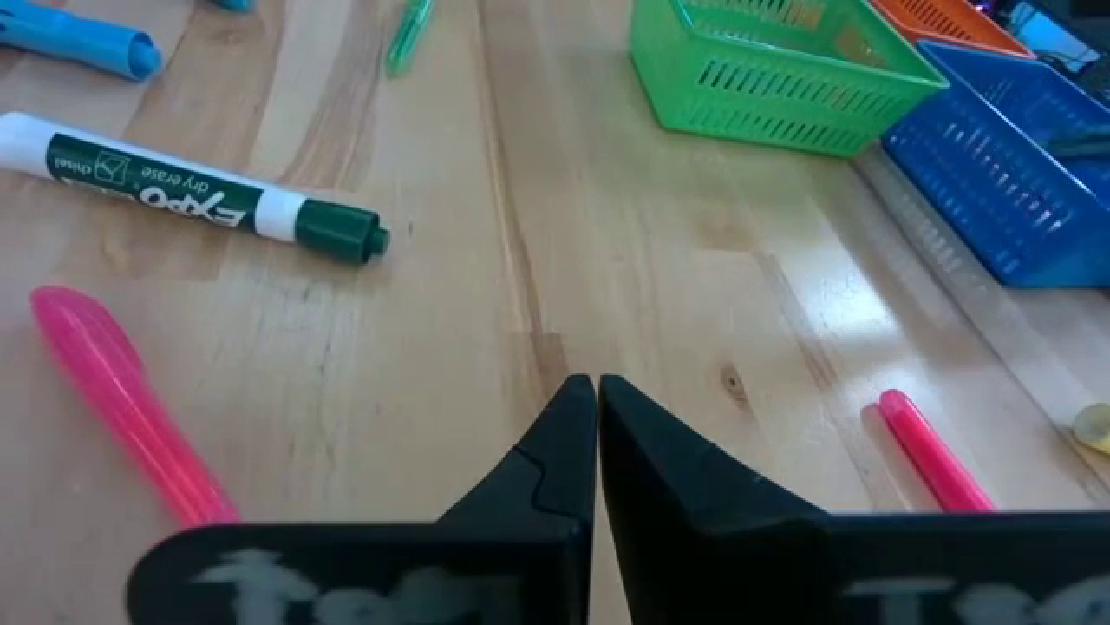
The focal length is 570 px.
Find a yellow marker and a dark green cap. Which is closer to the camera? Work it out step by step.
Yellow marker: at (1093, 415), depth ~ 22.5 cm
Dark green cap: at (340, 231), depth ~ 18.2 cm
Comparison: 18.2 < 22.5
Closer to the camera: dark green cap
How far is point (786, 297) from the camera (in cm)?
23.8
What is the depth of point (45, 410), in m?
0.14
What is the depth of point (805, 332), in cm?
22.7
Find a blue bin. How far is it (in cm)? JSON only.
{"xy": [1024, 202], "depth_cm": 26.9}
